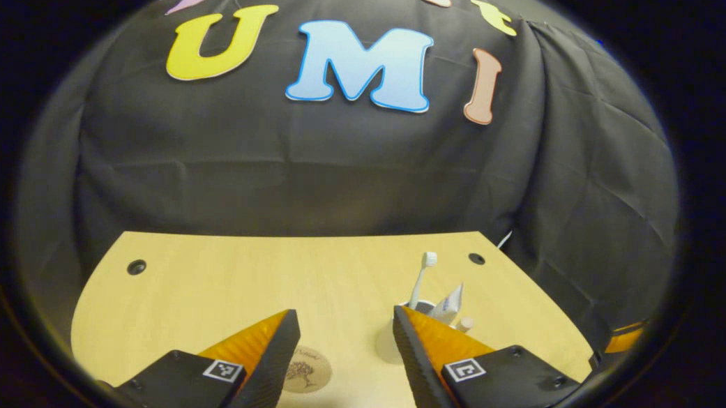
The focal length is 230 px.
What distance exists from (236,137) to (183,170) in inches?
8.15

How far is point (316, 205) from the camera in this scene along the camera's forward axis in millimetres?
696

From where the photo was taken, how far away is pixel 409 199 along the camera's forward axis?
2.581 feet

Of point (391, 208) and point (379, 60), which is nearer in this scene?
point (379, 60)

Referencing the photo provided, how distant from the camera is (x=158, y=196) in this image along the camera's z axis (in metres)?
0.48

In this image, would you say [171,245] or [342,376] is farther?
[171,245]

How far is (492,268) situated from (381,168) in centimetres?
52.2

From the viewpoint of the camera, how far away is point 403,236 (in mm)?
692

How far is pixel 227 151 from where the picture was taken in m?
0.55

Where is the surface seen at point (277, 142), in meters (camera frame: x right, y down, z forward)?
(-0.248, -0.209, 0.595)

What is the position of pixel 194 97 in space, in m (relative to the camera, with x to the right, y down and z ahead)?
(-0.493, -0.377, 0.444)

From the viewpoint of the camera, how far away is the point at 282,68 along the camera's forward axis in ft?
1.69

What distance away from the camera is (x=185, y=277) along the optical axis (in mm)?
326

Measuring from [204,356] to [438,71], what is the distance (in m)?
0.90

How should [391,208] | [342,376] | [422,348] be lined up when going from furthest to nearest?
1. [391,208]
2. [342,376]
3. [422,348]

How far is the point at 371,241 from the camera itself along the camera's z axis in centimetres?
62.6

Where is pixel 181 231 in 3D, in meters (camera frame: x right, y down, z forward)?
(-0.613, 0.099, 0.558)

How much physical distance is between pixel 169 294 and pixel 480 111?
1127 mm

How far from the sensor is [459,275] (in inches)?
21.40

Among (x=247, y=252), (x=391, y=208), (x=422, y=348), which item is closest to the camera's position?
(x=422, y=348)

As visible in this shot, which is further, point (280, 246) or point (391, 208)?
point (391, 208)

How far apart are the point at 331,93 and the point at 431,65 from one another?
14.85 inches

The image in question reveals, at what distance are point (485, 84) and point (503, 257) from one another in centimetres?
76.3
